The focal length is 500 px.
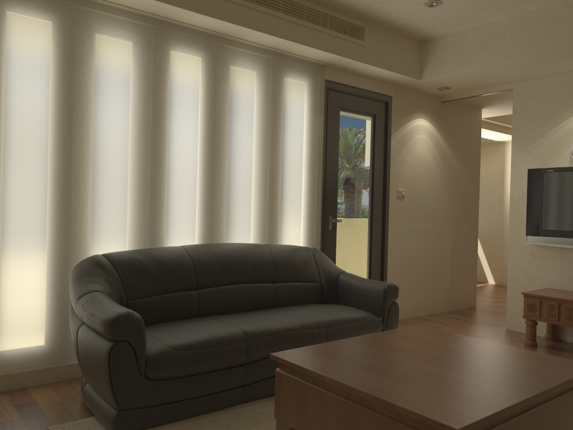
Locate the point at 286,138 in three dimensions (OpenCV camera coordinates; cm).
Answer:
(0, -69, 448)

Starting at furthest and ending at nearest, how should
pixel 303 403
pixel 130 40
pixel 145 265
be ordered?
pixel 130 40, pixel 145 265, pixel 303 403

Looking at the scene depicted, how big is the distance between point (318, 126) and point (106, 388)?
3036 millimetres

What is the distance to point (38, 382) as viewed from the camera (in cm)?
326

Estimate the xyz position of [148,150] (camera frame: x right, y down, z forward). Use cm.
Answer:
(-103, -48, 368)

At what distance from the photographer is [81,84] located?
337 centimetres

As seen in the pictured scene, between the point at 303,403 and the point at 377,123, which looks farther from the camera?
the point at 377,123

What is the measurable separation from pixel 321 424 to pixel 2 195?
2.37m

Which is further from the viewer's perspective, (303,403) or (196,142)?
(196,142)

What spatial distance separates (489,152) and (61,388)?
795 cm

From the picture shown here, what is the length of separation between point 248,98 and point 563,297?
3.25m

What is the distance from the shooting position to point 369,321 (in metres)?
3.69

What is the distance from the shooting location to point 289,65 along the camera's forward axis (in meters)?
4.49

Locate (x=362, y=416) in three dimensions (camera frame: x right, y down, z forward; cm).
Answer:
(31, 81, 200)

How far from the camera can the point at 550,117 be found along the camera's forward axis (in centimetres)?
495

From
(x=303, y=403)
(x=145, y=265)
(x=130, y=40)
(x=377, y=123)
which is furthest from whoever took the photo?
(x=377, y=123)

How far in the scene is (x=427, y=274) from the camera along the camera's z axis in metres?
5.88

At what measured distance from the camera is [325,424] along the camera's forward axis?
2166 millimetres

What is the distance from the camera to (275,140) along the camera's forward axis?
14.4 ft

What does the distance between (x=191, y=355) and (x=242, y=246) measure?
49.0 inches

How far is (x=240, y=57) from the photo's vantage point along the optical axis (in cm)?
416

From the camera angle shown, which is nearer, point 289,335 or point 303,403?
point 303,403

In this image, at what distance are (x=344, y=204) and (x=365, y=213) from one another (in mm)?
333
